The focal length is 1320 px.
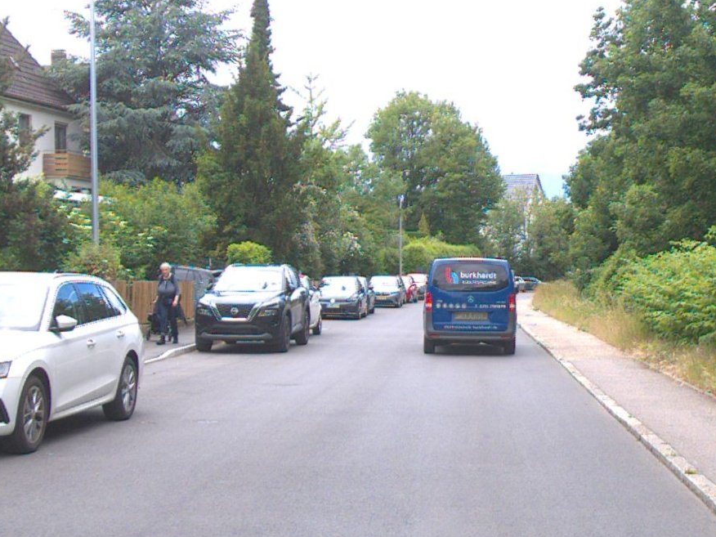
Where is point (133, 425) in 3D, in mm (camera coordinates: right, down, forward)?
(-2288, 1534, 13768)

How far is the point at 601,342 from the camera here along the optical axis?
29.6 m

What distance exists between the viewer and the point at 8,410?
35.8 feet

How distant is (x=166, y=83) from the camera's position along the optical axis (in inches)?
2496

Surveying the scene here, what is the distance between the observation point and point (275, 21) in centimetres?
6968

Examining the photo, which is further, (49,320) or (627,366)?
(627,366)

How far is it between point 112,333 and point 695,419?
6.04 meters

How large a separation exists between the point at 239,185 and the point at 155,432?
3607cm

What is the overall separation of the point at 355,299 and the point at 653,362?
24.4m

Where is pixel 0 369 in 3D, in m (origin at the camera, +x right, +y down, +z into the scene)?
(-2.91, 0.79, 11.05)

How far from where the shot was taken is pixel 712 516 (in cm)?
857

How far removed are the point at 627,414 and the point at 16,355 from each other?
669cm

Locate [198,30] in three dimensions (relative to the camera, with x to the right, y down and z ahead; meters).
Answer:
(-7.35, -10.50, 61.99)

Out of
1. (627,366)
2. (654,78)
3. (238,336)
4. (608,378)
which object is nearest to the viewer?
(608,378)

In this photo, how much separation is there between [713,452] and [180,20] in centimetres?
5342

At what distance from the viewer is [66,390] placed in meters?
12.1

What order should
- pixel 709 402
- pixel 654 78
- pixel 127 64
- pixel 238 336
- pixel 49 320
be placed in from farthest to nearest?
pixel 127 64, pixel 654 78, pixel 238 336, pixel 709 402, pixel 49 320

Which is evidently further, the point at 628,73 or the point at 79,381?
the point at 628,73

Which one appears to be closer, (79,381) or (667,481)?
(667,481)

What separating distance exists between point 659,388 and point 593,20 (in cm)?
4675

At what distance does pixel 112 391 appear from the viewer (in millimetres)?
13449

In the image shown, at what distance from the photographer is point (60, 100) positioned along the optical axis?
205 feet

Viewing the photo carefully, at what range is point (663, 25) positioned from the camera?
37.2 metres
